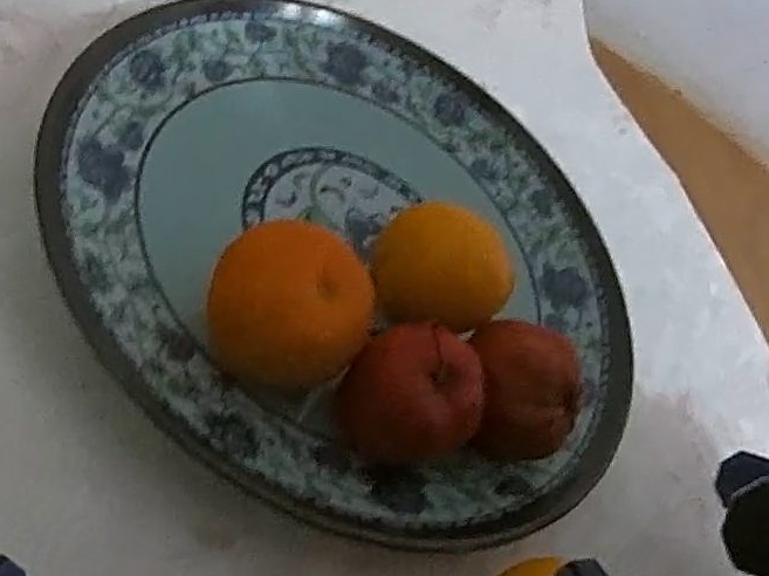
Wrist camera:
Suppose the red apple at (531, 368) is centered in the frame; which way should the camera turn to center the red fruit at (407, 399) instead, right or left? Left.
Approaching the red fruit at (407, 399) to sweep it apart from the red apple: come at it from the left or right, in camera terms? Right.
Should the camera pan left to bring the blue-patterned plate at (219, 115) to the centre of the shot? Yes.
